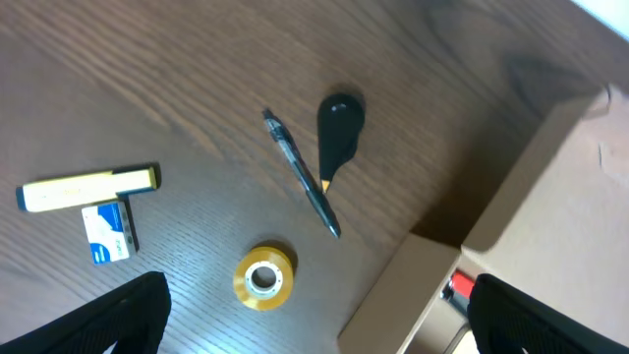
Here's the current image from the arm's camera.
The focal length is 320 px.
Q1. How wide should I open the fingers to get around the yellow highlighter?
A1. About 0.026 m

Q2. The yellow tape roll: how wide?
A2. About 0.054 m

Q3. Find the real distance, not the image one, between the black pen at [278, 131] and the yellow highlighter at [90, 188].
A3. About 0.177 m

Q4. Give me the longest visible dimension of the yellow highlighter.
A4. About 0.120 m

